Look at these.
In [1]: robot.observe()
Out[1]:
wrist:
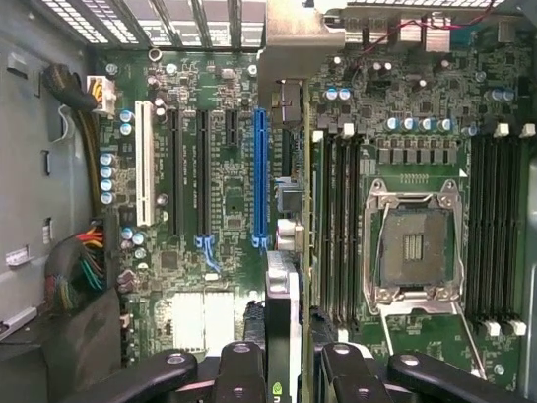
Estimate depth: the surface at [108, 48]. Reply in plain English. Its depth is about 0.265 m.
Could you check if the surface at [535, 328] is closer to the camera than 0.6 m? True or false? True
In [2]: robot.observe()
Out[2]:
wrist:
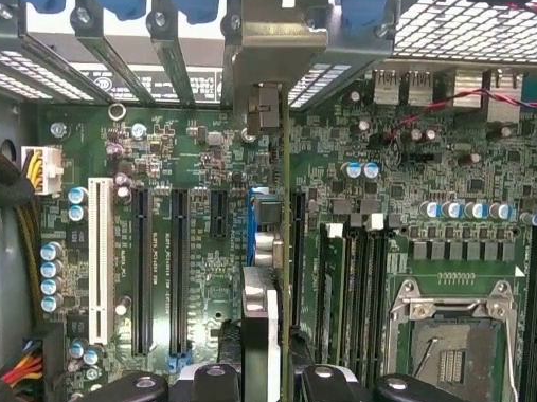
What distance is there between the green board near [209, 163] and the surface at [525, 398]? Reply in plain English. They're about 0.230 m apart.
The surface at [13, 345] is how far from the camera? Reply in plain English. It's about 0.196 m away.
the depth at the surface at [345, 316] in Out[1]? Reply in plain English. The camera is 0.293 m from the surface at [345, 316] in Out[1].
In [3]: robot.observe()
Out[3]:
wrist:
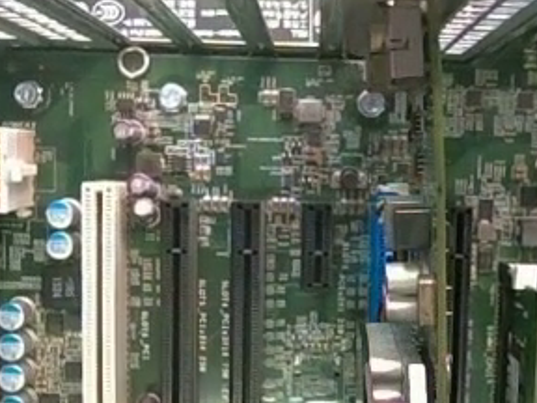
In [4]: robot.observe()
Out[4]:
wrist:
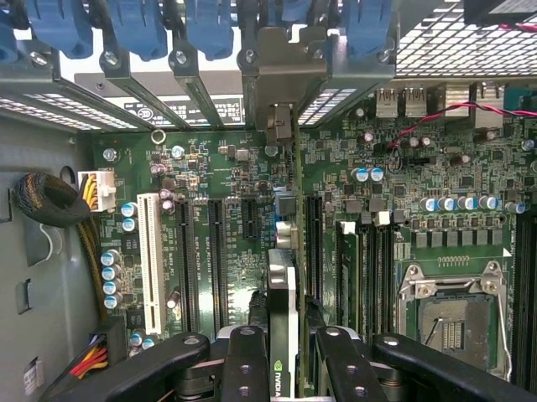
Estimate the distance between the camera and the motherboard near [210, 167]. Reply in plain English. I'd say 0.209 m.
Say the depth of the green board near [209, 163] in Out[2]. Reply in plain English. Approximately 0.223 m.
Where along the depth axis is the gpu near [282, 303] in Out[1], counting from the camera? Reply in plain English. The gpu near [282, 303] in Out[1] sits about 0.133 m away.
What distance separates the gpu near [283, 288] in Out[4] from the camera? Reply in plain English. Roughly 0.131 m.
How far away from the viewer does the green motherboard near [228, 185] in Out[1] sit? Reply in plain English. The green motherboard near [228, 185] in Out[1] sits about 0.283 m away.
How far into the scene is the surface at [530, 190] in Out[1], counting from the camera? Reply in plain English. I'd estimate 0.299 m.
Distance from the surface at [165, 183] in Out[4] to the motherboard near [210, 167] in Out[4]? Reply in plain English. Roughly 0.030 m.
